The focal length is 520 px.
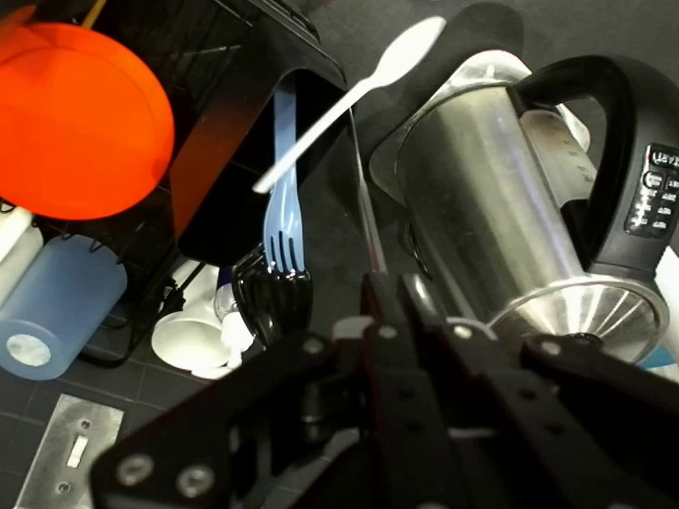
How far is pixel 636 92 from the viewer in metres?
0.298

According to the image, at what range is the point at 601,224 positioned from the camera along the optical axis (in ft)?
0.985

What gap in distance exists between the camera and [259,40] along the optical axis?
1.084 ft

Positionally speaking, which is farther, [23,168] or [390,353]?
[23,168]

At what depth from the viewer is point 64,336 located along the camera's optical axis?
16.47 inches

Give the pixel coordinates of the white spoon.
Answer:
[365,88]

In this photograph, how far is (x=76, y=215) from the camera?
0.421 m

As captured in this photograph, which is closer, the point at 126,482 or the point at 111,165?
the point at 126,482

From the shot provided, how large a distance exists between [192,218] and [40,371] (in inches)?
8.71

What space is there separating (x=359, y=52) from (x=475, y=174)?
0.151 metres

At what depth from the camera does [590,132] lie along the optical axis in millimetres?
506

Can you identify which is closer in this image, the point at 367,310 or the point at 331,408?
the point at 331,408

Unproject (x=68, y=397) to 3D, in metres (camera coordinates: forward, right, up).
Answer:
(0.481, -0.260, -0.138)

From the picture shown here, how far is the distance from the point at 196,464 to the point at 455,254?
319 mm

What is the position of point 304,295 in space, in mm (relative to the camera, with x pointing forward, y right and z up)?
(335, -23, -27)

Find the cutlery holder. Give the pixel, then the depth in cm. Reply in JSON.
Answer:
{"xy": [217, 142], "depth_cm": 33.5}

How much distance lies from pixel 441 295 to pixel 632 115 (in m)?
0.177

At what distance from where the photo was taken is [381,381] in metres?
0.100

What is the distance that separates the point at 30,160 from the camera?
388mm
